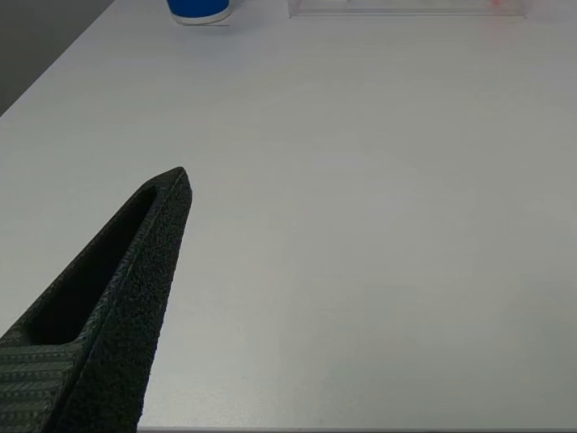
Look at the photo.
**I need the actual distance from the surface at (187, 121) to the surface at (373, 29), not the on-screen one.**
around 8.4 inches

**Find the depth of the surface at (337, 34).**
around 19.2 inches

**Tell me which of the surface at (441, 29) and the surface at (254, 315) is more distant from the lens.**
the surface at (441, 29)

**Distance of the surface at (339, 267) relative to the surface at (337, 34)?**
around 11.6 inches

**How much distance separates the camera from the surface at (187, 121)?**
around 15.3 inches

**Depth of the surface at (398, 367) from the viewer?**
around 8.9 inches

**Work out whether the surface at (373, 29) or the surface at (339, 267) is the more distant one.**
the surface at (373, 29)

